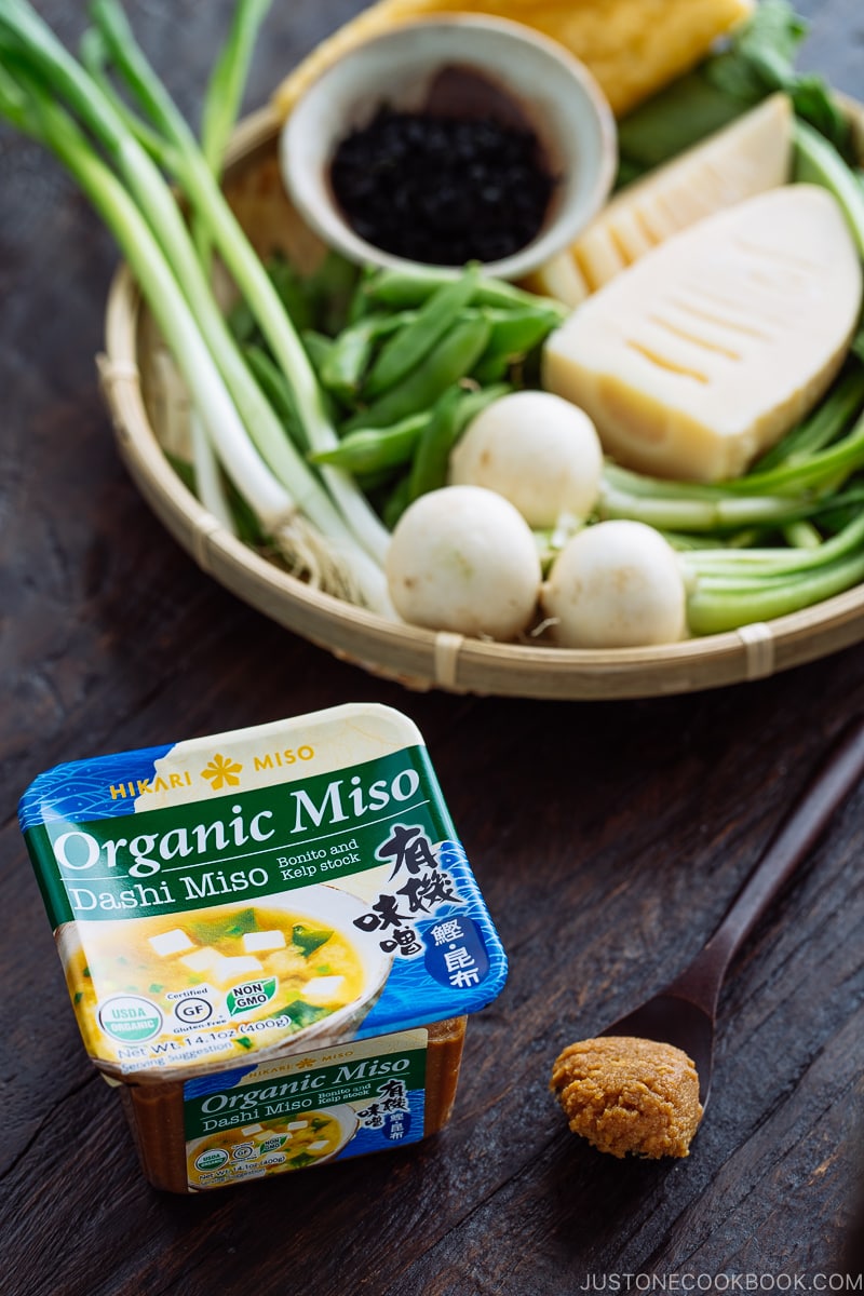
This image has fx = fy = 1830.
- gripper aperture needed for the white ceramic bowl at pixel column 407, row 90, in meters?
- 0.118 m
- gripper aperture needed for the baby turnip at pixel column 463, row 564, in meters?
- 0.045 m
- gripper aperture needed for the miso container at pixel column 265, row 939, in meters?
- 0.108 m
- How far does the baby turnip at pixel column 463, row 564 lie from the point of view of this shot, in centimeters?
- 53.7 cm
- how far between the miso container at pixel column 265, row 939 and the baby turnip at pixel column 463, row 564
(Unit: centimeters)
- 14.4 cm
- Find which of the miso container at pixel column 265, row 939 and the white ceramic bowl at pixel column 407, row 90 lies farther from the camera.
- the white ceramic bowl
